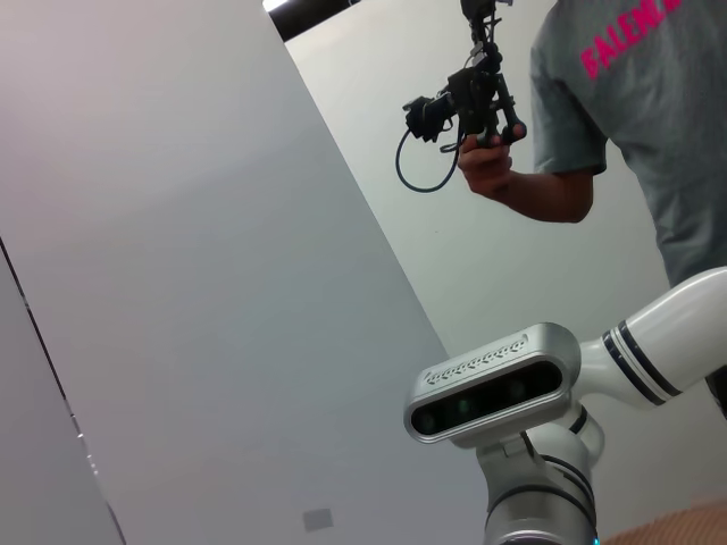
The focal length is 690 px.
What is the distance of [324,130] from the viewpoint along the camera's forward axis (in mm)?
794

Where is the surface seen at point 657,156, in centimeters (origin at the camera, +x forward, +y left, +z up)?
(86.8, -37.4, 14.9)

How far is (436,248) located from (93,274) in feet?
5.638

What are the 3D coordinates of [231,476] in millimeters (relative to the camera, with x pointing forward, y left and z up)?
(770, 138, -223)

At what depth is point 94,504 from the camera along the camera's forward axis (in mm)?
764

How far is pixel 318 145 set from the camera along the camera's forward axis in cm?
79.7

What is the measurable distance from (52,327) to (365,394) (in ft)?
1.236

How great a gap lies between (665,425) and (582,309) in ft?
1.700

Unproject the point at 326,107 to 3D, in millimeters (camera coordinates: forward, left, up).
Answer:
(2757, 116, 671)

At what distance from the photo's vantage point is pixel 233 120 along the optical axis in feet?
2.670

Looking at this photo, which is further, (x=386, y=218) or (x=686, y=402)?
(x=386, y=218)

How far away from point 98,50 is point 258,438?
505mm

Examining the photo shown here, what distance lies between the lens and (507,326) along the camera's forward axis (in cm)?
233.3

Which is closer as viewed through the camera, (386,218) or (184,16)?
(184,16)

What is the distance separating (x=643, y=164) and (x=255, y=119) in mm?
497

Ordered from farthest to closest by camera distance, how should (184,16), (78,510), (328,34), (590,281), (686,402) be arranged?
(328,34), (590,281), (686,402), (184,16), (78,510)

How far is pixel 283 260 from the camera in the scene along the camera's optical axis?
2.589ft

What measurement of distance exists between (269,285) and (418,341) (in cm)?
18.0

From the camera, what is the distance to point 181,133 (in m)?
0.822

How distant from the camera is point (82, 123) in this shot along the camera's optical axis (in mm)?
842

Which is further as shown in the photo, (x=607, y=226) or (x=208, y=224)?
(x=607, y=226)

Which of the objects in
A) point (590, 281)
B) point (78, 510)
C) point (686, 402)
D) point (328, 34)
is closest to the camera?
point (78, 510)

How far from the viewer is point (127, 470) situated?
2.577 ft
